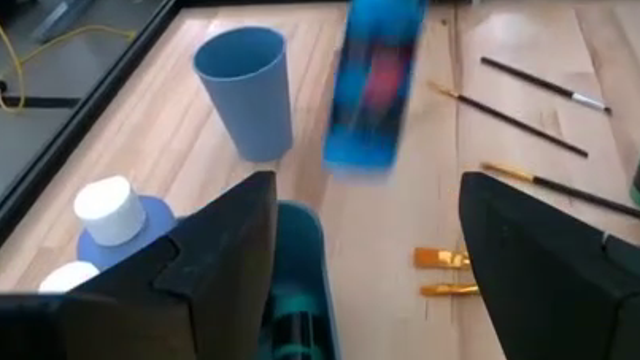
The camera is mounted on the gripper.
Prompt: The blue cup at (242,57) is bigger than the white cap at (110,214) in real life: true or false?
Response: True.

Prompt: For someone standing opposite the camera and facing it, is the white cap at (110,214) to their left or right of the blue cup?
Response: Right.

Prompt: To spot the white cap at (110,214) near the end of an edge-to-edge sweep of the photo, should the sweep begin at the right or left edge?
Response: Right.

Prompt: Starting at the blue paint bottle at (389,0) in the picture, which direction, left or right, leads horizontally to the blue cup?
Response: Left.

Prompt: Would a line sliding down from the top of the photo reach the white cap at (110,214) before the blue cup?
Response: No.

